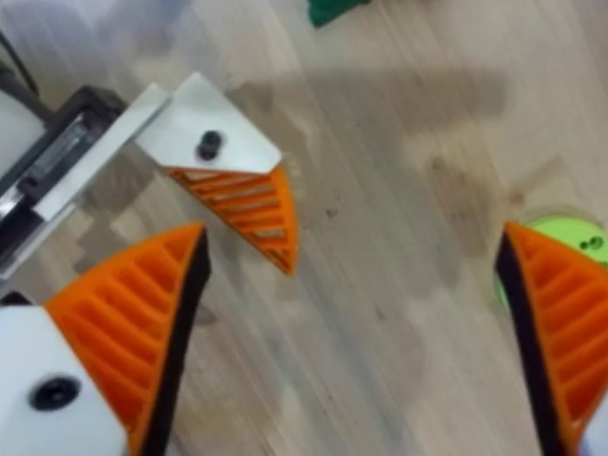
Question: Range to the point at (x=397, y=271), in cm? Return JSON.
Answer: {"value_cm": 48.1}

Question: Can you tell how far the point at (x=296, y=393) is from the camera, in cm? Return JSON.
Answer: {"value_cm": 50.7}

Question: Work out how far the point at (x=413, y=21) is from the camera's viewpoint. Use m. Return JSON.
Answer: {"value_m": 0.438}

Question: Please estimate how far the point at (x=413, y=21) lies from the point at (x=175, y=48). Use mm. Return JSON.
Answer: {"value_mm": 165}

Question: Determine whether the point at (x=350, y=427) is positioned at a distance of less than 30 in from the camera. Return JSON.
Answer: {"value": true}

